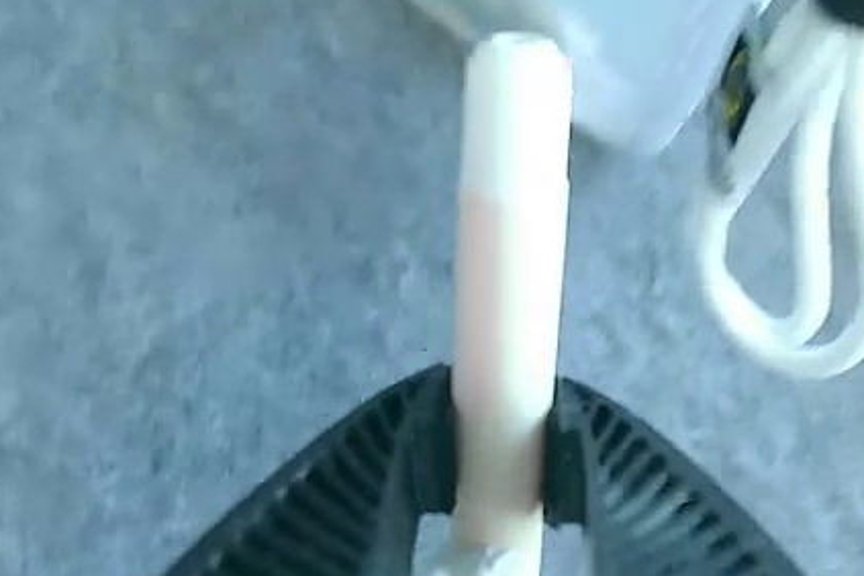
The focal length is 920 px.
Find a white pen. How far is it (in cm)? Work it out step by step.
Position in the image: (515, 201)
Edge pixels: (453, 369), (554, 376)
Size in the image = sqrt((554 - 453)^2 + (376 - 369)^2) = 101 px
True size: about 1.3 cm
Distance from the camera = focal length * true size / size in the image = 920 * 1.3 / 101 = 11.8 cm
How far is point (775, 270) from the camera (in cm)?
28.7
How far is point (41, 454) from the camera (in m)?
0.191
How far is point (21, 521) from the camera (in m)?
0.184
